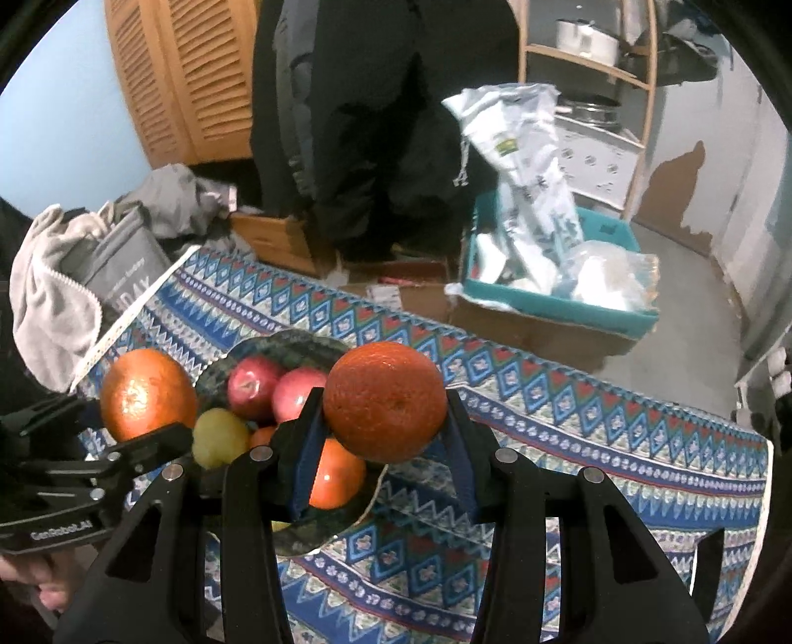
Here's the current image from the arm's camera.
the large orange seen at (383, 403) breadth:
0.04 m
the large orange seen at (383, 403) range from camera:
0.09 m
